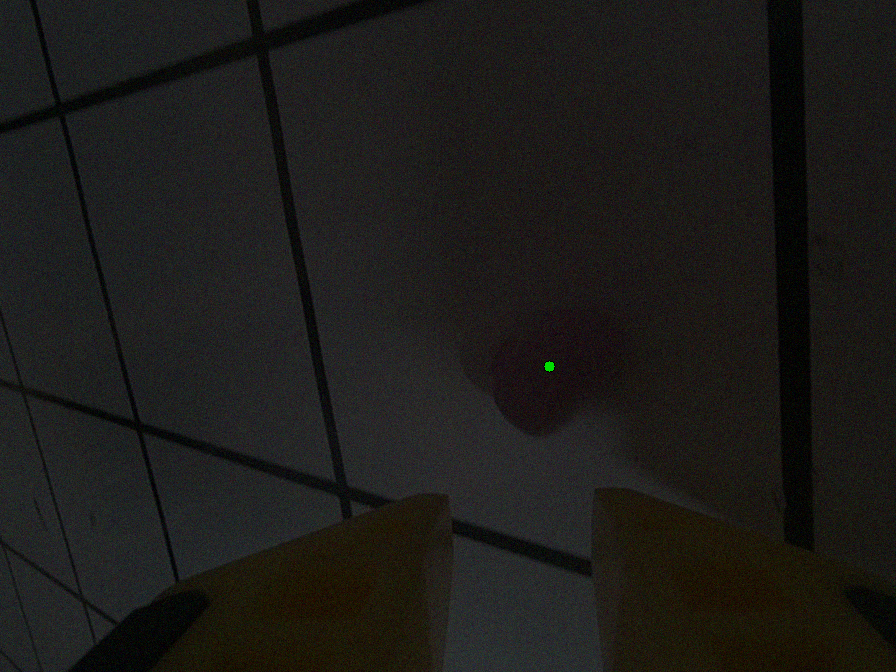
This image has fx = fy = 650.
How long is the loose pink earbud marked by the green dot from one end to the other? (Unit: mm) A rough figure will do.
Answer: 22
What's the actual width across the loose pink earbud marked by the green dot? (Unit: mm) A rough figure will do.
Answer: 15
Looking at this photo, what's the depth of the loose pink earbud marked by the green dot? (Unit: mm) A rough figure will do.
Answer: 96
